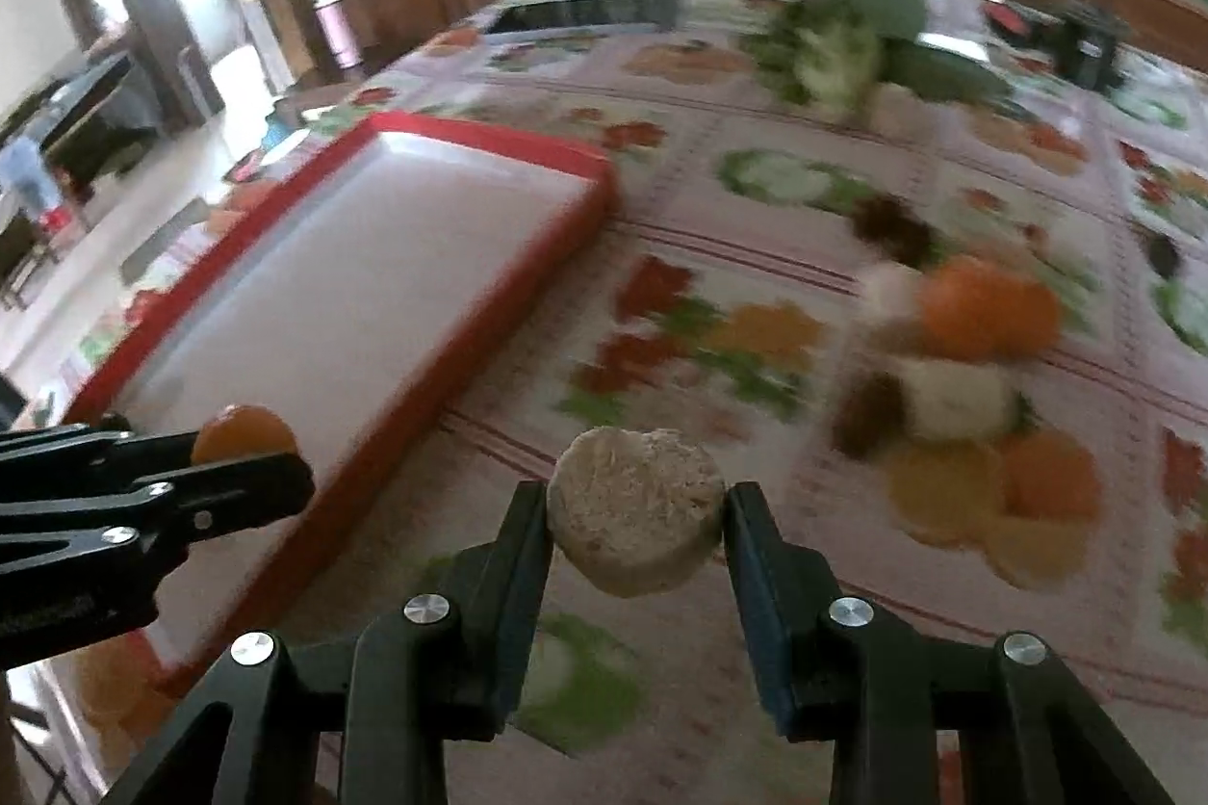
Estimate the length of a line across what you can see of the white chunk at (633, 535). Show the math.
Actual size ≈ 3.3 cm
Opposite edges: (631, 596), (639, 433)
Apparent size = sqrt((639 - 631)^2 + (596 - 433)^2) = 163 px
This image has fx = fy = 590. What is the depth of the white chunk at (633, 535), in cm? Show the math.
Distance = focal length * actual size / apparent size = 590 * 3.3 / 163 = 11.9 cm
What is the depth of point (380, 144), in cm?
35.6
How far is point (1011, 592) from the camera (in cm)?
14.8
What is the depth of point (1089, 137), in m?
0.290
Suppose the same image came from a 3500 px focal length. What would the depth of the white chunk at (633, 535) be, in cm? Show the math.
Distance = focal length * actual size / apparent size = 3500 * 3.3 / 163 = 70.9 cm
